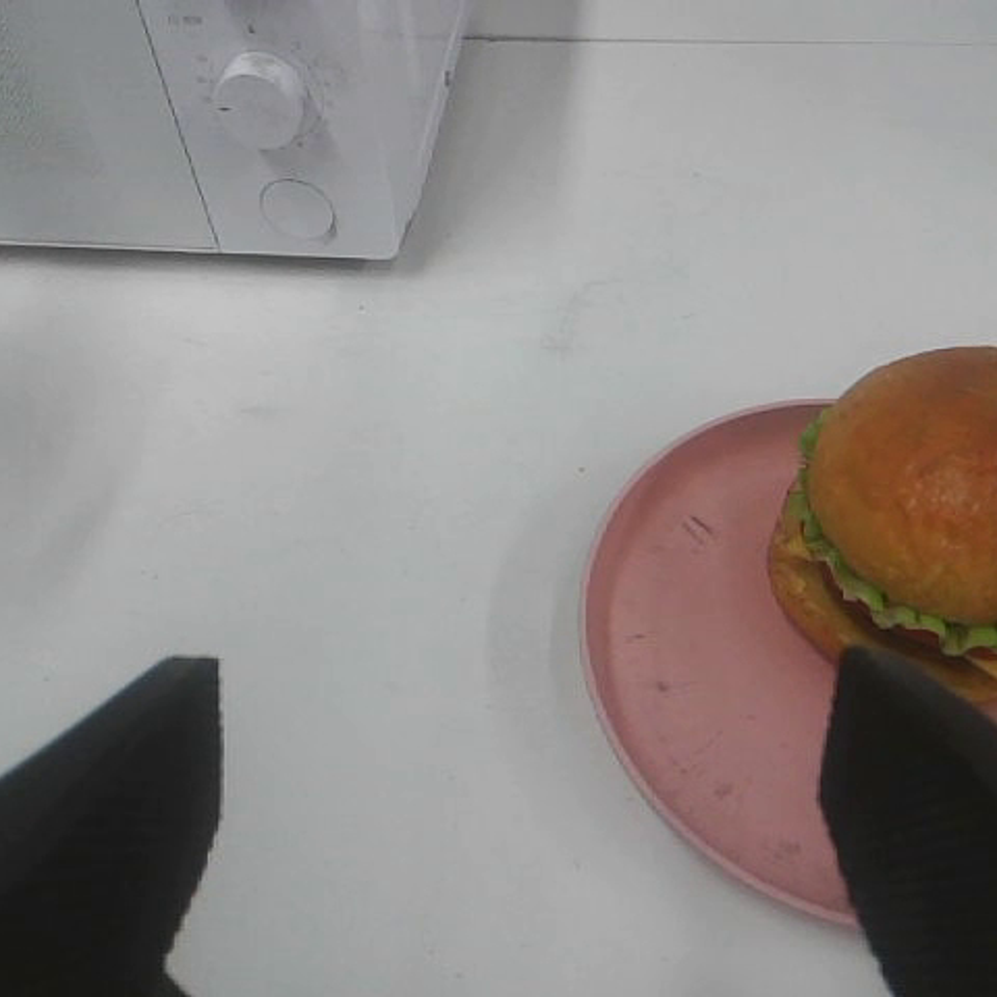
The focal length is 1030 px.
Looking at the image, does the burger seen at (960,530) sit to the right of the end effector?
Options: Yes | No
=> Yes
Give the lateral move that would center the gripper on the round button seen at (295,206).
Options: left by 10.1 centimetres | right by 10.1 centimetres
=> left by 10.1 centimetres
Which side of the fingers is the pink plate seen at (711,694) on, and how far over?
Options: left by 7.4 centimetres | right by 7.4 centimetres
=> right by 7.4 centimetres
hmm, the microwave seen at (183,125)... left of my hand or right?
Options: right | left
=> left
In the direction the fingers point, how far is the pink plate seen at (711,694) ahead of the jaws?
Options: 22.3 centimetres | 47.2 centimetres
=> 22.3 centimetres
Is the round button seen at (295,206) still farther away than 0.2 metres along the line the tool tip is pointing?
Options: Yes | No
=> Yes
